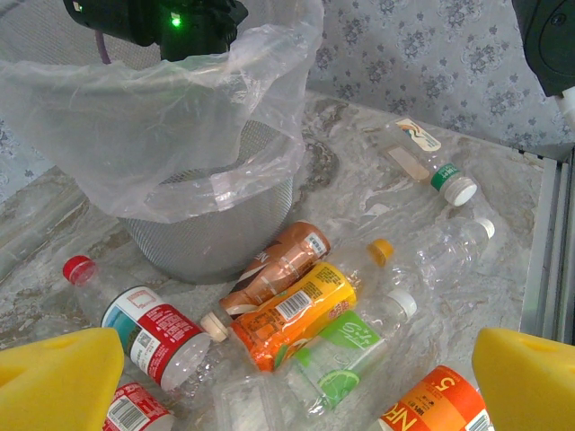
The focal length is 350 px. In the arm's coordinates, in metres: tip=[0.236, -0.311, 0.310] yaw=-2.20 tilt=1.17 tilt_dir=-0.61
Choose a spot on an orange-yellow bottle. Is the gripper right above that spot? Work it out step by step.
Orange-yellow bottle: pixel (272, 331)
Spot straight below the gripper: below the image
Error right in the image ≈ -0.030 m
Error up in the image ≈ 0.102 m
Image right, in the arm's axes = (cos(yaw), sin(yaw)) = (cos(-2.20), sin(-2.20)) = (-0.589, -0.808)
Image up, in the arm's axes = (-sin(yaw), cos(yaw)) = (0.808, -0.589)
Move = error right × image right + error up × image up = -0.030 × (-0.589, -0.808) + 0.102 × (0.808, -0.589) = (0.100, -0.036) m
New position = tip + move = (0.236, -0.311) + (0.100, -0.036) = (0.336, -0.347) m
Distance to move = √(0.100² + (-0.036)²) = 0.106 m
Lined up (within 0.02 m)? 0.106 ≥ 0.02, so no
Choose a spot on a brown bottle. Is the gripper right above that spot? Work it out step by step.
Brown bottle: pixel (288, 258)
Spot straight below the gripper: below the image
Error right in the image ≈ -0.017 m
Error up in the image ≈ 0.186 m
Image right, in the arm's axes = (cos(yaw), sin(yaw)) = (cos(-2.20), sin(-2.20)) = (-0.589, -0.808)
Image up, in the arm's axes = (-sin(yaw), cos(yaw)) = (0.808, -0.589)
Move = error right × image right + error up × image up = -0.017 × (-0.589, -0.808) + 0.186 × (0.808, -0.589) = (0.160, -0.096) m
New position = tip + move = (0.236, -0.311) + (0.160, -0.096) = (0.396, -0.407) m
Distance to move = √(0.160² + (-0.096)²) = 0.187 m
Lined up (within 0.02 m)? 0.187 ≥ 0.02, so no
